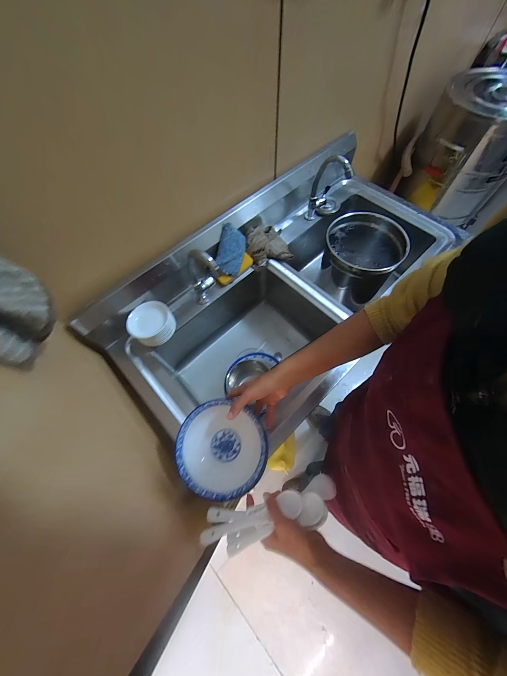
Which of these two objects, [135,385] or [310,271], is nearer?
[135,385]

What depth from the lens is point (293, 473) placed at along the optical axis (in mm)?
1133

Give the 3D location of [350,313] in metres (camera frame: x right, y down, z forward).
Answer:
(0.252, -0.065, 0.638)

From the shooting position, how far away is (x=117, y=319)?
624 mm

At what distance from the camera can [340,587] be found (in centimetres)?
31.7

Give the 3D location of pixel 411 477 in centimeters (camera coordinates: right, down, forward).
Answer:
(13.2, 11.6, 20.4)

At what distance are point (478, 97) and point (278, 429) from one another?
134.3 centimetres

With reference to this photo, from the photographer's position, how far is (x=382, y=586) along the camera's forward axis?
1.013 feet

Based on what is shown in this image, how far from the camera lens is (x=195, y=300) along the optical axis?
2.212ft

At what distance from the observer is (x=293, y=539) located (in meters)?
0.362

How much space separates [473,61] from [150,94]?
4.682 ft

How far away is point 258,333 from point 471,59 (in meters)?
1.507

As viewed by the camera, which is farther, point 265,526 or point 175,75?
point 175,75

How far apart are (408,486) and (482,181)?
4.294 ft

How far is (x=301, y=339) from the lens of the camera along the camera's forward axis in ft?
2.641

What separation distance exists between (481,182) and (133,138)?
1.288m

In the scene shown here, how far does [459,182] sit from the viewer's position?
967 mm

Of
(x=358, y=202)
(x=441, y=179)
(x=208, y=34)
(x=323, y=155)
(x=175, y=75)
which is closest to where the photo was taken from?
(x=208, y=34)

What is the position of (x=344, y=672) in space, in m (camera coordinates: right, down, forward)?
(0.324, 1.192, 0.873)

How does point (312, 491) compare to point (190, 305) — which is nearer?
point (312, 491)

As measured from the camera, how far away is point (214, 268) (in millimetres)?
512

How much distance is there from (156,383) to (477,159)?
52.90 inches

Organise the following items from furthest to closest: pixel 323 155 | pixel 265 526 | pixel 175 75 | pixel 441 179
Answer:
pixel 441 179 > pixel 323 155 > pixel 175 75 > pixel 265 526
